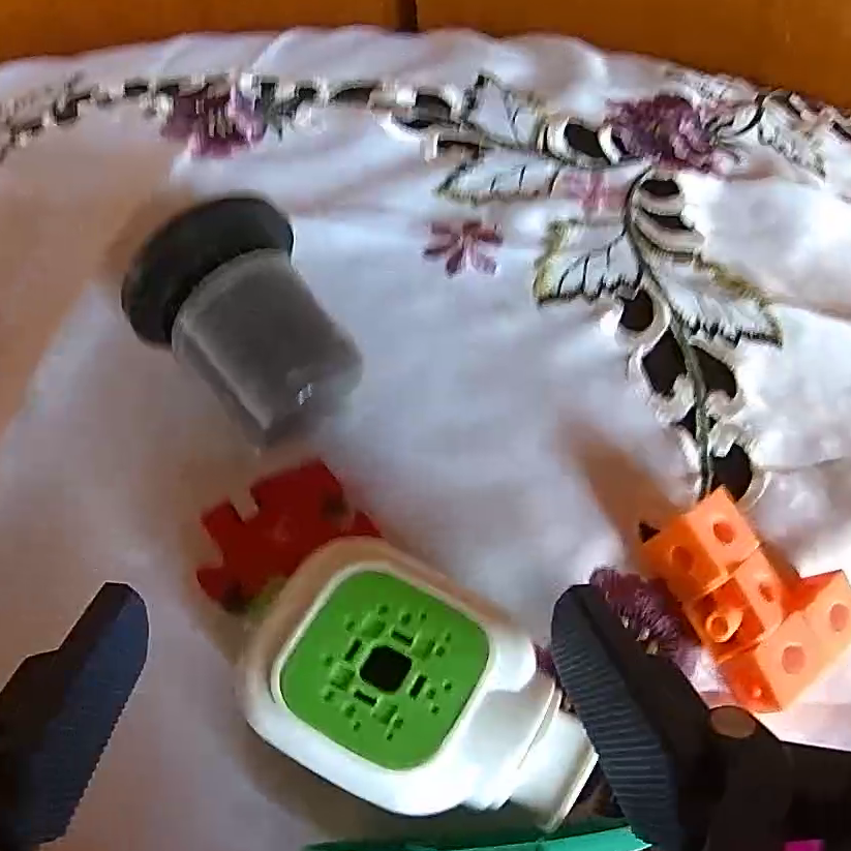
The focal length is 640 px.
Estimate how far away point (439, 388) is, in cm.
19.0
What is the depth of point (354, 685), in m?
0.113
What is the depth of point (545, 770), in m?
0.105
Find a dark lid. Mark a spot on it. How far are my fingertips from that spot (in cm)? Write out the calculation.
Where the fingertips would meet: at (353, 591), depth ≈ 12.9 cm
Dark lid: at (215, 233), depth ≈ 16.5 cm
Ahead = object depth - fingertip depth = 16.5 - 12.9 = 3.6 cm
Right of the fingertips ≈ -3.7 cm
Down from the fingertips ≈ -8.6 cm
Straight-line distance = √(ahead² + right² + down²) = √(3.6² + (-3.7)² + (-8.6)²) = 10.0 cm
